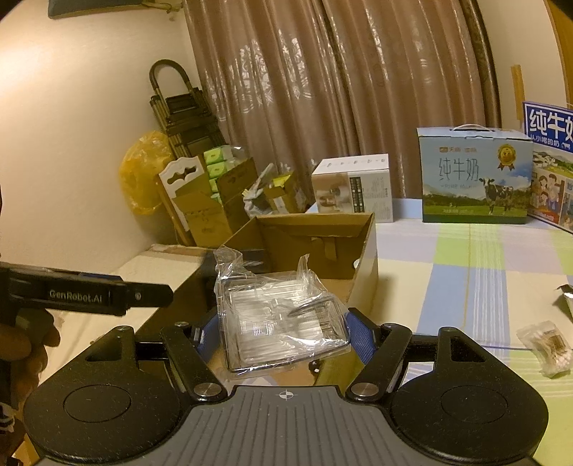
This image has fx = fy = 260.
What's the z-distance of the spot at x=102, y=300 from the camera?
12.9 cm
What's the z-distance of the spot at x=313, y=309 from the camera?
13.3 cm
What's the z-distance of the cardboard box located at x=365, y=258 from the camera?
30.9 cm
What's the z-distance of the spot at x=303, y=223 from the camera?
43.8 cm
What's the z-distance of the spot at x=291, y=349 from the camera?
11.8 cm
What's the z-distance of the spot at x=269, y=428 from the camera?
4.6 cm
